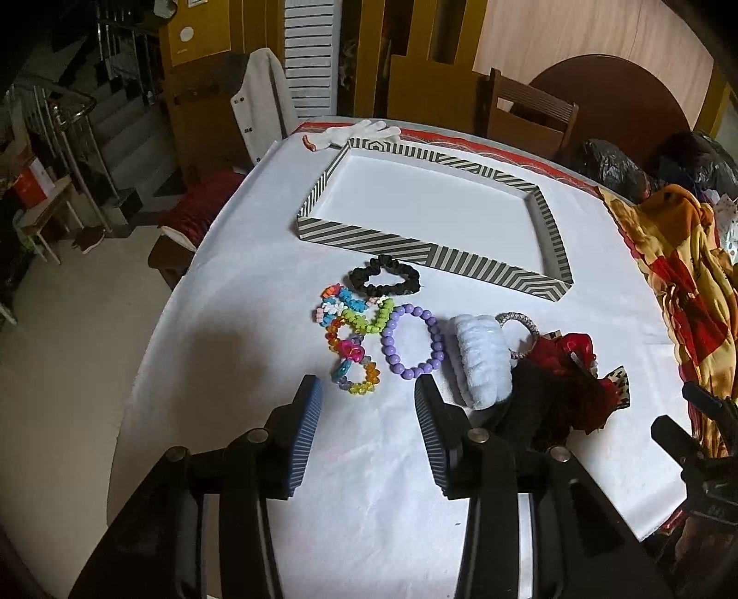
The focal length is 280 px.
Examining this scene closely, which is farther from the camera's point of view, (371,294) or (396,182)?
(396,182)

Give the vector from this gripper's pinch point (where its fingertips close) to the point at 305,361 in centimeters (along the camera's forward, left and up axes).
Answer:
(11.0, 5.6, -1.0)

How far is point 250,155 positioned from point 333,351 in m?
0.926

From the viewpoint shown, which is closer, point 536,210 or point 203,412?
point 203,412

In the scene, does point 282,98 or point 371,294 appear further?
point 282,98

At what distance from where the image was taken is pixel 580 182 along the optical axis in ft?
1.748

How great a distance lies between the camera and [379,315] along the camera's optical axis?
0.262 meters

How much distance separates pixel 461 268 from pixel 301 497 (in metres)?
0.271

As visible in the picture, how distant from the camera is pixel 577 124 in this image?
694 millimetres

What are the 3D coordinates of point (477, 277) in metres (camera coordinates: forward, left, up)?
(0.303, -0.121, 0.036)

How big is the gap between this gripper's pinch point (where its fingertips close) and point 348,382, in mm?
101

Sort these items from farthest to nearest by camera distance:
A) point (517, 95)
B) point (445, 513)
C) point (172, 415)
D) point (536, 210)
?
1. point (517, 95)
2. point (536, 210)
3. point (172, 415)
4. point (445, 513)

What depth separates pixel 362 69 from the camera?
0.769 m

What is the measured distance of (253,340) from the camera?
0.806ft

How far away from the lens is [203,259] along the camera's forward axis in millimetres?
296

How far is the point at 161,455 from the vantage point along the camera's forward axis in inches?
6.96

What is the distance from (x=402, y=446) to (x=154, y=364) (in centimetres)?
25.0

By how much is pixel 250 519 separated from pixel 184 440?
0.208 meters

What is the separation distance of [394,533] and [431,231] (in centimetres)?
32.6

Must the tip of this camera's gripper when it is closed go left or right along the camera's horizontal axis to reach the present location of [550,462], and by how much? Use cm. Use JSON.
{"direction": "right", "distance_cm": 5.2}

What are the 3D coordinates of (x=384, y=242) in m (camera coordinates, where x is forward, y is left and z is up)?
(0.290, -0.015, 0.070)

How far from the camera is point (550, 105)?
0.678 m

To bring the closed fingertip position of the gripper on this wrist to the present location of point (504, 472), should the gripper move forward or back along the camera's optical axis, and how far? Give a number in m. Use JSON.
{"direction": "back", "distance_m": 0.072}

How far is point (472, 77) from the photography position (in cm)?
69.8

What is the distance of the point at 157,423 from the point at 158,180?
233.4 centimetres

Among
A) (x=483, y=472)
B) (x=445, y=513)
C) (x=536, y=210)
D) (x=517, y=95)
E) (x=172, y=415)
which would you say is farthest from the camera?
(x=517, y=95)

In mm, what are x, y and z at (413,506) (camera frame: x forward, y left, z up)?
(181, -34, -154)
